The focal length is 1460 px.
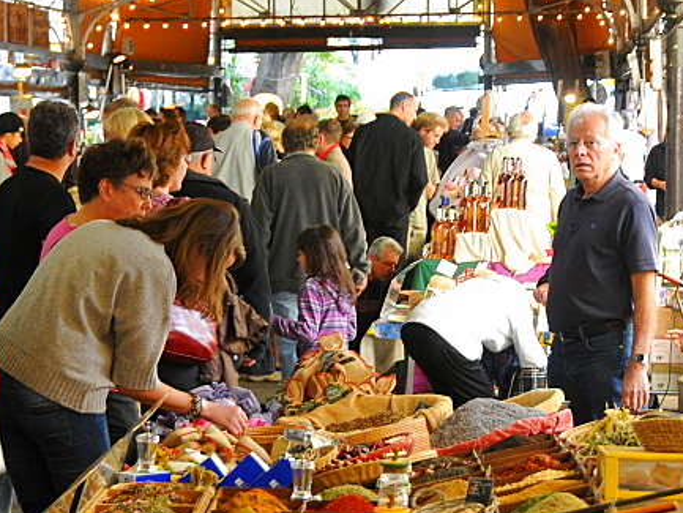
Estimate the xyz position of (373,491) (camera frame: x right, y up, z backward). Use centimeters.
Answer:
(9, -65, -401)

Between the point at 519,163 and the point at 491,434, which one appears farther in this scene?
the point at 519,163

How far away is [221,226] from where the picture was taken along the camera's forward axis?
4.13 meters

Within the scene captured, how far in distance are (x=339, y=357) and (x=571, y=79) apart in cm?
1911

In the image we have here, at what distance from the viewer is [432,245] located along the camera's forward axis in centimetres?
901

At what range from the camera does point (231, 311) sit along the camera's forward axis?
6.21 meters

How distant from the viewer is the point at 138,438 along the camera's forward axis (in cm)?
425

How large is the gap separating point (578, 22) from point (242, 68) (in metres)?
7.53

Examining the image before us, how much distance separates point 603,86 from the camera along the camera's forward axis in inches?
876

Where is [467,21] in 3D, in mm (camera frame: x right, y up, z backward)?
(2271, 4223, -26220)

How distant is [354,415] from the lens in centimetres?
565

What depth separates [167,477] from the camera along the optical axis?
421 cm

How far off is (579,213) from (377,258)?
146 inches

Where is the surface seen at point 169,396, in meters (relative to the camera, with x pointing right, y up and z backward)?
(-0.50, -0.41, -4.21)

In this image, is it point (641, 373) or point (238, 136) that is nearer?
point (641, 373)

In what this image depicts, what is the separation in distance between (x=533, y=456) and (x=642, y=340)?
1087 mm

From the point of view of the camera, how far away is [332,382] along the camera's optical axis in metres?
6.59

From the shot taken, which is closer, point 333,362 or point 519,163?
point 333,362

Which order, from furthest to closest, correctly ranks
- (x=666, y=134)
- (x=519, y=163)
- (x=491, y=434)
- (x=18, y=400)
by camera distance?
(x=666, y=134)
(x=519, y=163)
(x=491, y=434)
(x=18, y=400)

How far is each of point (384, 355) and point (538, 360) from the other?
33.4 inches

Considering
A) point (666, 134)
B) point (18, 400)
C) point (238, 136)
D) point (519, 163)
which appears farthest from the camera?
point (666, 134)

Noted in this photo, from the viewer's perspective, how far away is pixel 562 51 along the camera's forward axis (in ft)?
82.1

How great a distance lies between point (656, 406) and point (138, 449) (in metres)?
3.73
